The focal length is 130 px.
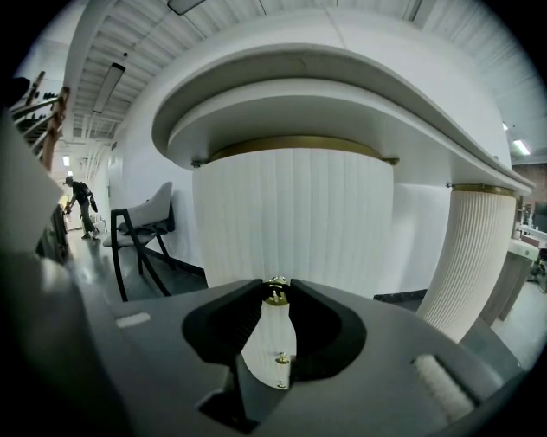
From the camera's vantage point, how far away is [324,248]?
10.8 cm

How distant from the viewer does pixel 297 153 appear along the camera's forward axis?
0.094m

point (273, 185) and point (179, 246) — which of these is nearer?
point (273, 185)

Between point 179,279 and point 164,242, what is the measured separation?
17.41 inches

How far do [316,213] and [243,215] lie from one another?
6.1cm

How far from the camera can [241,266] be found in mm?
122

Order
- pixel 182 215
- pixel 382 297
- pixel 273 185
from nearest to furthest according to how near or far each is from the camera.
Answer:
pixel 273 185 → pixel 382 297 → pixel 182 215

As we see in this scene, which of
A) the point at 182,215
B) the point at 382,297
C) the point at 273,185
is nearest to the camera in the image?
the point at 273,185

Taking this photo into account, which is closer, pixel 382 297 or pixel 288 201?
pixel 288 201

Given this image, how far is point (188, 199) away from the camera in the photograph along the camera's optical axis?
87.7 cm

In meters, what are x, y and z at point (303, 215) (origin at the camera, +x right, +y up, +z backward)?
(0.024, 0.003, -0.104)

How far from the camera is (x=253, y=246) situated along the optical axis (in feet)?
0.377

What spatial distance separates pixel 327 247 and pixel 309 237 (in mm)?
20

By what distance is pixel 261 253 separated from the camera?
0.114 meters

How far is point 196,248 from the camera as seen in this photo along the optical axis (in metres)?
0.926

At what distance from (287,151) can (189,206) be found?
1.020m

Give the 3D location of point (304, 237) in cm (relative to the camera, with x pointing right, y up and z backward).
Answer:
(2.6, -1.6, -10.7)

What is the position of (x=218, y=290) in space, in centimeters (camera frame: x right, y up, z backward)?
(-3.7, -4.8, -7.8)

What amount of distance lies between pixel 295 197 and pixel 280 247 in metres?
0.044

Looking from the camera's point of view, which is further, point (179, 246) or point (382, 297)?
point (179, 246)

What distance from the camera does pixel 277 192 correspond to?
10.2 centimetres

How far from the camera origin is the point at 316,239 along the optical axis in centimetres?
10.7

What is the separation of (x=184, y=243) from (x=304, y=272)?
1.152 m
